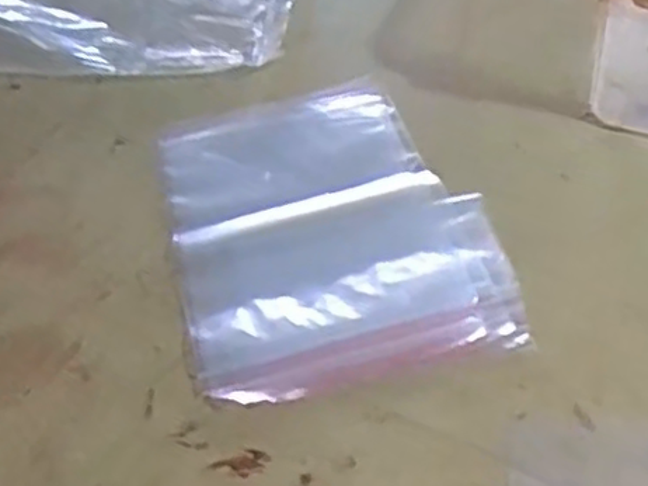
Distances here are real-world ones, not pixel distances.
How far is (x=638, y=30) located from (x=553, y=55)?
97mm

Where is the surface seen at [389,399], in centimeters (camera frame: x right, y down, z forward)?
(2.9, 7.0, 40.5)

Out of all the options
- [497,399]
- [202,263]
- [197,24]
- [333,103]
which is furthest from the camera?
[197,24]

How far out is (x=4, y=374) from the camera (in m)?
0.434

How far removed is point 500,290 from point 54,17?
365 millimetres

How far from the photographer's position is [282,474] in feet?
1.273

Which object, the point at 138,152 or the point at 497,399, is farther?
the point at 138,152

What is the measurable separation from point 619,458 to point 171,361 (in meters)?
0.206

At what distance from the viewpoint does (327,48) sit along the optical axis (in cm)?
61.2

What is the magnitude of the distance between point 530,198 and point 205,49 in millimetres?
237

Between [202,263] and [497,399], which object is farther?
[202,263]

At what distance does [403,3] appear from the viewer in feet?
2.002

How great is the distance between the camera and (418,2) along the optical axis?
2.004ft

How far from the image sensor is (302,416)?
0.402 meters

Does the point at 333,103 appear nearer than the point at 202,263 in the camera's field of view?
No

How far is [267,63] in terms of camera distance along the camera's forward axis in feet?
1.878

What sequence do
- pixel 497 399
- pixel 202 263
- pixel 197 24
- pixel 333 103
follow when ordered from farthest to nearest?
pixel 197 24 > pixel 333 103 > pixel 202 263 > pixel 497 399

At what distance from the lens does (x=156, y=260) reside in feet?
1.539

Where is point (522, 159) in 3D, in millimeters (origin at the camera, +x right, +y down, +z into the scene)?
(109, -46, 493)

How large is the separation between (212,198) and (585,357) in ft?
0.689

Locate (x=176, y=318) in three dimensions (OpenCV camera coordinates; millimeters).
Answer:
(-73, 37, 446)

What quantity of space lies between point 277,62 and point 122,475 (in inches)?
11.48

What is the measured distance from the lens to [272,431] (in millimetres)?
400
